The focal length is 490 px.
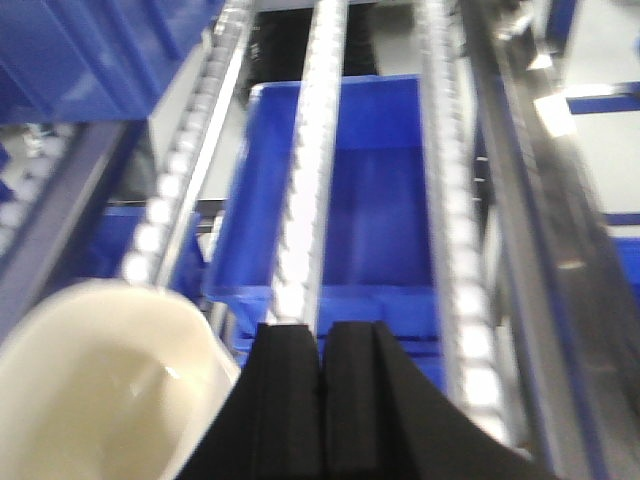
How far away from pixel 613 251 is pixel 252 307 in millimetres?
456

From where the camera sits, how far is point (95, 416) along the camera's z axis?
0.29 m

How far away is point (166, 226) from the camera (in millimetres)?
510

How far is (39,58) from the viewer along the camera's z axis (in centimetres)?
50.8

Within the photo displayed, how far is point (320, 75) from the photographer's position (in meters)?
0.63

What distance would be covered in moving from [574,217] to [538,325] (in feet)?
0.34

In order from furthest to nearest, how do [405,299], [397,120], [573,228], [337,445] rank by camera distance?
[397,120], [405,299], [573,228], [337,445]

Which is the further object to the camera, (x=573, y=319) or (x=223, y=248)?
(x=223, y=248)

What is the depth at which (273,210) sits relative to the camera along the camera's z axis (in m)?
0.91

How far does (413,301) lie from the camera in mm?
690

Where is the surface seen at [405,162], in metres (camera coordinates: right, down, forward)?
(0.176, -0.126, 1.015)

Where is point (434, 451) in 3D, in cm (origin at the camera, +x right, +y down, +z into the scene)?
(1.6, 3.2, 7.1)

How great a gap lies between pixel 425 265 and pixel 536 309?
46.0 cm

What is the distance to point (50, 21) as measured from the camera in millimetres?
474

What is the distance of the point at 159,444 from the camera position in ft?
0.98

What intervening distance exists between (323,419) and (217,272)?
664 mm

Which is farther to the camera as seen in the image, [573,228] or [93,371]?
[573,228]

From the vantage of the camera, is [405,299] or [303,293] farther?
[405,299]

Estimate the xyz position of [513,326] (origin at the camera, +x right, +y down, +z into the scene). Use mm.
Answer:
(154, 81, 396)

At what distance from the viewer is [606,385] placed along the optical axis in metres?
0.32

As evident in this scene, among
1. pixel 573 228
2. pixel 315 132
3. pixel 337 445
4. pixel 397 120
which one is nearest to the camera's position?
pixel 337 445

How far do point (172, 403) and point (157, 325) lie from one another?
5.1cm

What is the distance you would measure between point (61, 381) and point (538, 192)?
39.4 centimetres
